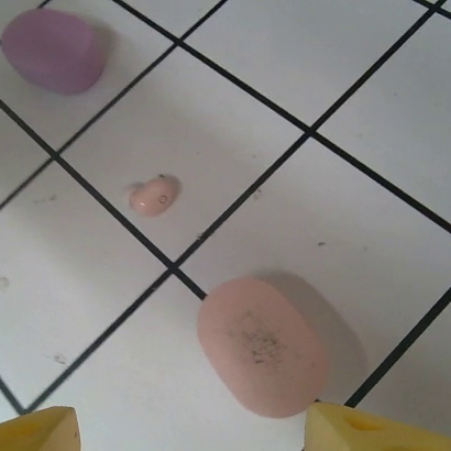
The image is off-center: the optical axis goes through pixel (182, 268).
1. What would the coordinates of the pale pink earbud be in the camera's reference frame (x right, y down, z forward), in m?
-0.013, -0.035, 0.215
